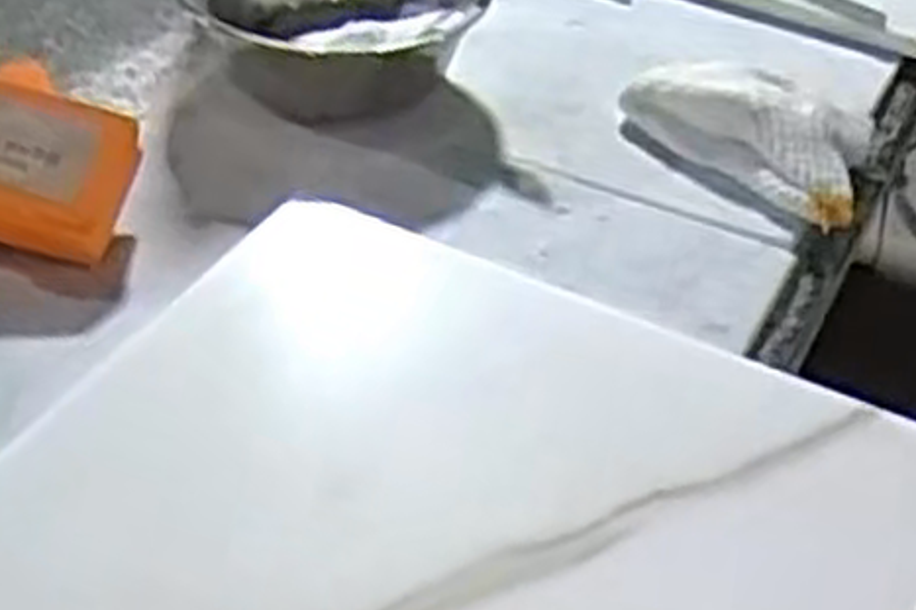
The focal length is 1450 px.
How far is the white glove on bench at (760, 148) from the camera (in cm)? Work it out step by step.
Opposite edges: (620, 96), (854, 217)
True size ~ 12.3 cm
Apparent size = sqrt((854 - 620)**2 + (217 - 96)**2) = 263 px
Depth = focal length * true size / apparent size = 1450 * 12.3 / 263 = 67.8 cm
